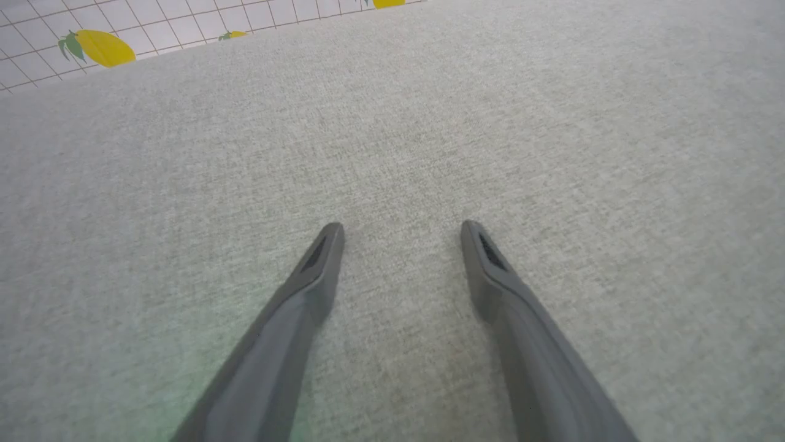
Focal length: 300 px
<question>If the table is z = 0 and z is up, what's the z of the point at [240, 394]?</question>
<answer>2.1cm</answer>
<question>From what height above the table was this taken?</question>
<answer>8.6cm</answer>
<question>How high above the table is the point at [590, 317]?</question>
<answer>0.0cm</answer>
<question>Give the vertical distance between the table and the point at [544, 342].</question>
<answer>1.8cm</answer>
